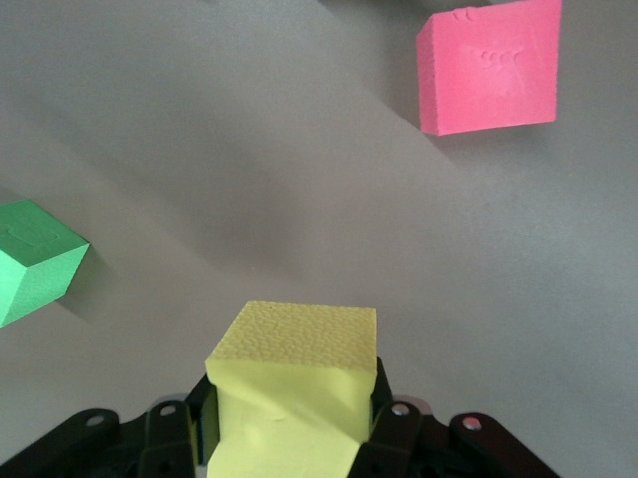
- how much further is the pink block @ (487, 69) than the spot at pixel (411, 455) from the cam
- Around 10.6 centimetres, I think.
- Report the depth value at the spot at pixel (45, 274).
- Depth: 28.7 centimetres.
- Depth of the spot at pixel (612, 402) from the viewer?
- The camera is 31.4 centimetres from the spot at pixel (612, 402).
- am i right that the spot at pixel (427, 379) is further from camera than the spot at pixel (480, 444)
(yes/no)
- Yes
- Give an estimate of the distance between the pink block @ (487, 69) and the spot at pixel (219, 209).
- The distance is about 20.2 centimetres.
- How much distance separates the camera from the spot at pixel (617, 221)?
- Around 27.0 centimetres.
